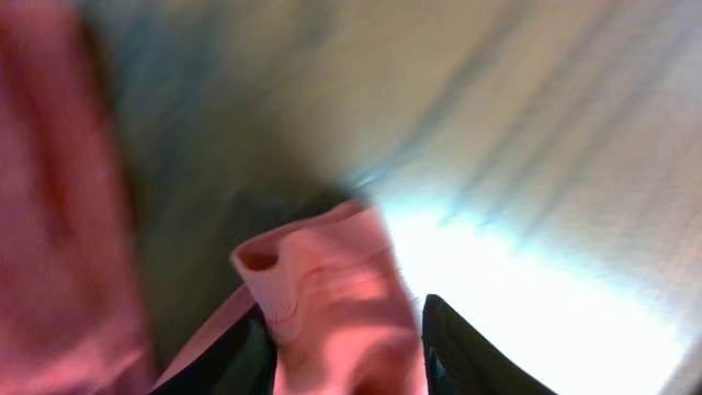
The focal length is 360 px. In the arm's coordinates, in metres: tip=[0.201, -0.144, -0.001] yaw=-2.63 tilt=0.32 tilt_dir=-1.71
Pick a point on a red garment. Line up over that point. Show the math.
Red garment: at (74, 346)
Going straight down, the gripper lands at: (344, 319)
Gap right in the picture ≈ -0.072 m
Gap up in the picture ≈ -0.006 m
Picture right, in the arm's axes = (cos(yaw), sin(yaw)) = (cos(-2.63), sin(-2.63)) = (-0.872, -0.490)
Picture up, in the arm's axes = (-sin(yaw), cos(yaw)) = (0.490, -0.872)
Move = gap right × picture right + gap up × picture up = -0.072 × (-0.872, -0.490) + (-0.006) × (0.490, -0.872) = (0.060, 0.041) m
New position = tip + move = (0.201, -0.144) + (0.060, 0.041) = (0.261, -0.103) m
Distance to move = √(0.060² + 0.041²) = 0.073 m
Lined up to begin with (within 0.02 m)? 0.073 ≥ 0.02, so no
